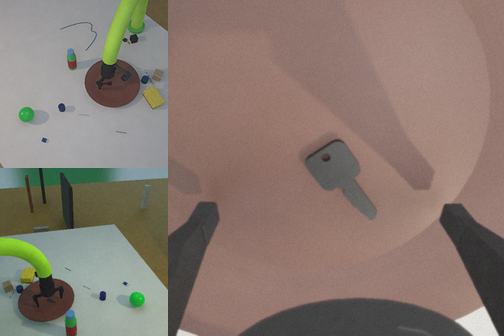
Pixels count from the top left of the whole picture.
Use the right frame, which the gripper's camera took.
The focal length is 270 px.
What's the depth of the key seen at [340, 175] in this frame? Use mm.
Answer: approx. 121 millimetres
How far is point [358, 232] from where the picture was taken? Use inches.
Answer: approx. 5.6 inches
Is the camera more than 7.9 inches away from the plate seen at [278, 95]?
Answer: no
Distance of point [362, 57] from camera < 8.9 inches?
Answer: yes
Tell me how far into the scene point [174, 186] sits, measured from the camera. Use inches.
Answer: approx. 4.6 inches
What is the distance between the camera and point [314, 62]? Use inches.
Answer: approx. 3.9 inches
